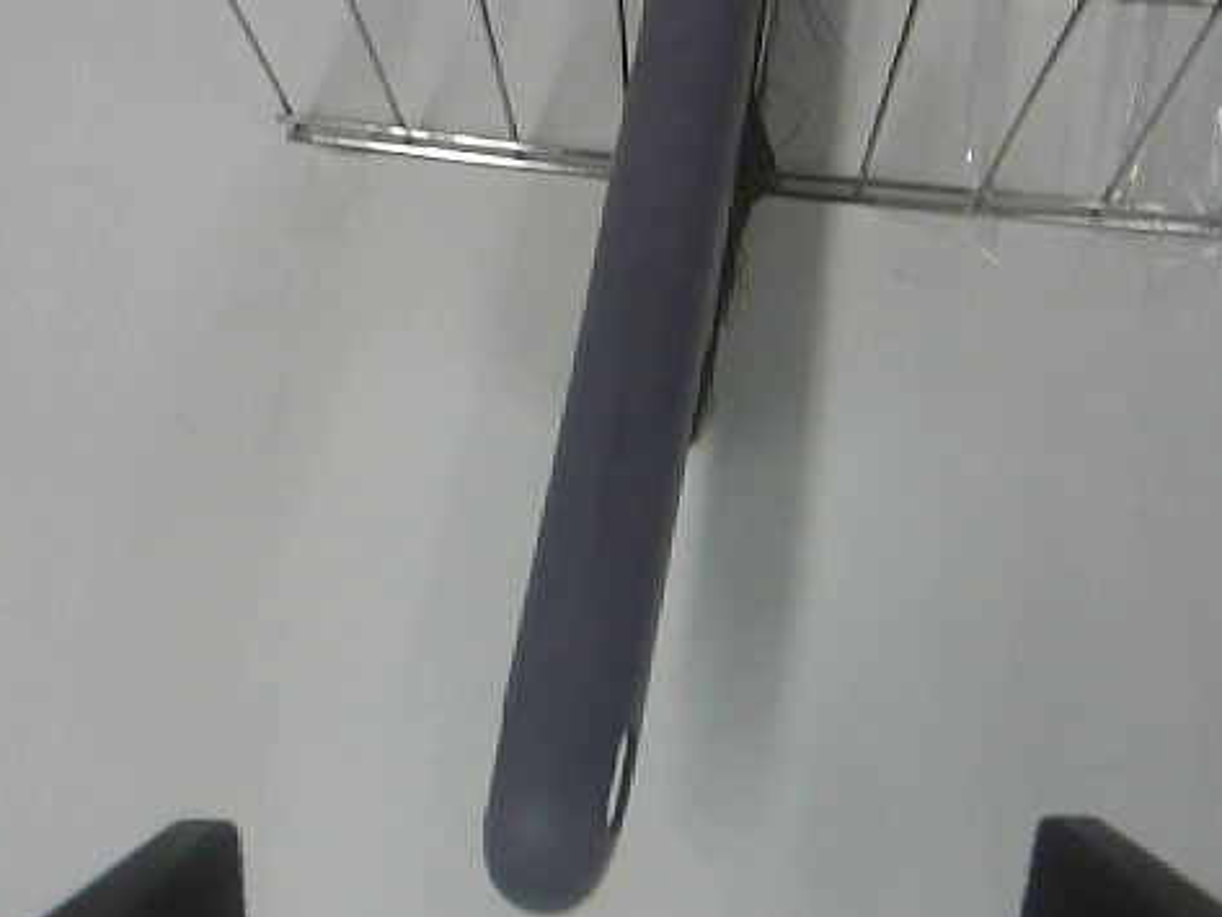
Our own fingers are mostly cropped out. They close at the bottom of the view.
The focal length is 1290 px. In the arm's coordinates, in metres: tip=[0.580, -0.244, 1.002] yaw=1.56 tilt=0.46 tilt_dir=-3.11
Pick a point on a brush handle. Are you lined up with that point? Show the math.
Brush handle: at (564, 763)
Spot straight below the gripper: (627, 795)
Gap right in the image ≈ -0.012 m
Gap up in the image ≈ 0.007 m
Image right, in the arm's axes = (cos(yaw), sin(yaw)) = (cos(1.56), sin(1.56)) = (0.011, 1.000)
Image up, in the arm's axes = (-sin(yaw), cos(yaw)) = (-1.000, 0.011)
Move = gap right · image right + gap up · image up = -0.012 · (0.011, 1.000) + 0.007 · (-1.000, 0.011) = (-0.007, -0.012) m
Goal = tip + move = (0.580, -0.244) + (-0.007, -0.012) = (0.573, -0.256) m
Distance to move = √((-0.007)² + (-0.012)²) = 0.014 m
Lined up (within 0.02 m)? 0.014 < 0.02, so yes
